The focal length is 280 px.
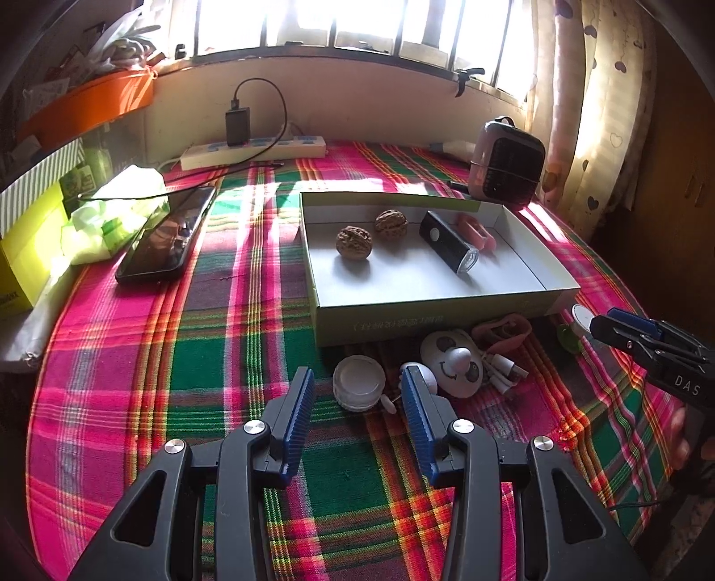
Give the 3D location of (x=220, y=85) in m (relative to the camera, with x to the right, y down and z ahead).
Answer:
(-0.267, -0.426, 0.361)

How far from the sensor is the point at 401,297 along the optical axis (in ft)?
0.675

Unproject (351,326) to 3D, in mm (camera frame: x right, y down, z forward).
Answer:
(-4, 13, 157)

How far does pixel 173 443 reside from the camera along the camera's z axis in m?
0.063

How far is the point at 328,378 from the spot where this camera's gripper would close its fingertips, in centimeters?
3.1

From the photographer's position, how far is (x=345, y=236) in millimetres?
215

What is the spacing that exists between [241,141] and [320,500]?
0.495m

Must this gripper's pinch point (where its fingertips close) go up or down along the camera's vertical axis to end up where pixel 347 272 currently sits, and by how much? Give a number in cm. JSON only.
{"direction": "up", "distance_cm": 5.9}

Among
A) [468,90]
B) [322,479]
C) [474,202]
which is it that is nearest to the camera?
[322,479]

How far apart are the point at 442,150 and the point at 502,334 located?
1.662 ft

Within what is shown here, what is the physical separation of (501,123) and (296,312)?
0.381 metres

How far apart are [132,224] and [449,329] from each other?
1.048ft

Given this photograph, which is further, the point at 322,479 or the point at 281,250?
the point at 281,250

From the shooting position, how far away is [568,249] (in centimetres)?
33.6

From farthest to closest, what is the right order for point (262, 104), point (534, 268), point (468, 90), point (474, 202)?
point (468, 90) → point (262, 104) → point (474, 202) → point (534, 268)

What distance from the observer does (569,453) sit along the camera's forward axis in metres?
0.125

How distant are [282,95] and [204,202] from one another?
0.344 m

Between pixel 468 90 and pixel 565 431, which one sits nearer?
pixel 565 431

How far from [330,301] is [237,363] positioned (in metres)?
0.076

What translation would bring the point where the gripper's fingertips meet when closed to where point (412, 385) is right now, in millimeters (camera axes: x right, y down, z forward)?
(22, -3, -28)

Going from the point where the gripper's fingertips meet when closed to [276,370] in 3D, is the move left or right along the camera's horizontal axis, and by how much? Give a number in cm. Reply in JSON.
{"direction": "left", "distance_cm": 4.7}

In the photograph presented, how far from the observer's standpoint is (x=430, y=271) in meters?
0.232

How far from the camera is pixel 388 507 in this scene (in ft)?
0.354

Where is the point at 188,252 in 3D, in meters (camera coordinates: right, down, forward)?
(-0.150, -0.046, 0.209)

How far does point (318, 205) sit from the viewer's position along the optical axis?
247 mm

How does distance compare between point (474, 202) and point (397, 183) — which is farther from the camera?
point (397, 183)

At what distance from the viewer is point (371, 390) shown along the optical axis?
136 mm
